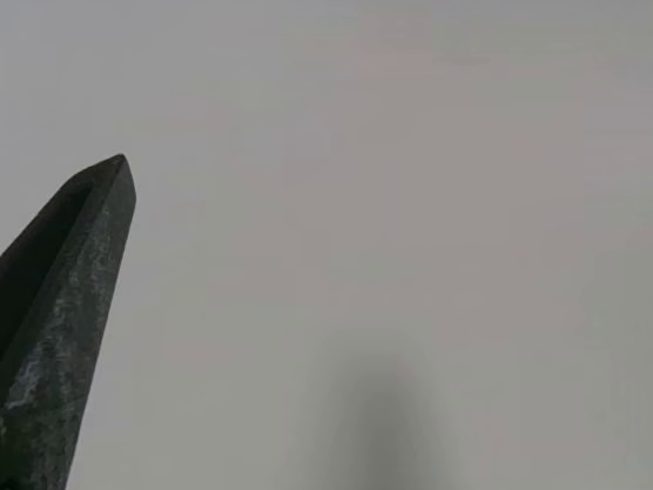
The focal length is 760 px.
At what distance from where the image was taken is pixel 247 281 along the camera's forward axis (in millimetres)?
228

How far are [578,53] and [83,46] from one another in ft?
0.69

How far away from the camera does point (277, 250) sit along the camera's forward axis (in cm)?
23.8

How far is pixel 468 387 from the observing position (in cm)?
20.6

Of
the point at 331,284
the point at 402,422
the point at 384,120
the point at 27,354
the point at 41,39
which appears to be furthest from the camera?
the point at 41,39

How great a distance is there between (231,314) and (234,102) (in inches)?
3.96

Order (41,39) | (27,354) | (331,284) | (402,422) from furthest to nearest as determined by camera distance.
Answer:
(41,39), (331,284), (402,422), (27,354)

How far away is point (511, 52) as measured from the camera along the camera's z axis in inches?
12.60

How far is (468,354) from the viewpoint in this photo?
214 mm

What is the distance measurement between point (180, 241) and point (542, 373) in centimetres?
11.5

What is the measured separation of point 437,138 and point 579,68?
8.3 cm

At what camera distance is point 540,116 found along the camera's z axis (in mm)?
290

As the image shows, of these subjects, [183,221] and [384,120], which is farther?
[384,120]

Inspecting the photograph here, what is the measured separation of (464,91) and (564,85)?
0.04 meters

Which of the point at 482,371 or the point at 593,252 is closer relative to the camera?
the point at 482,371

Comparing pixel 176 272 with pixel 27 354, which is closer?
pixel 27 354

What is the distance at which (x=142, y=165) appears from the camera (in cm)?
26.2

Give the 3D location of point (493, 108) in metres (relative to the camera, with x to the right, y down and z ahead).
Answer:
(0.066, -0.053, 0.292)

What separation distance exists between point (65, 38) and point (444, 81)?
0.517 ft

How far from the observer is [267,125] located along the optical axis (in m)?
0.28

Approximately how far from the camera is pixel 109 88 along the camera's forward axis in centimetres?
29.0

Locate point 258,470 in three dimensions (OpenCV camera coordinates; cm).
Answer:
(-1.6, 5.5, 18.8)

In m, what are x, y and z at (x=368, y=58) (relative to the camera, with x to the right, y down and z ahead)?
(0.018, -0.078, 0.313)
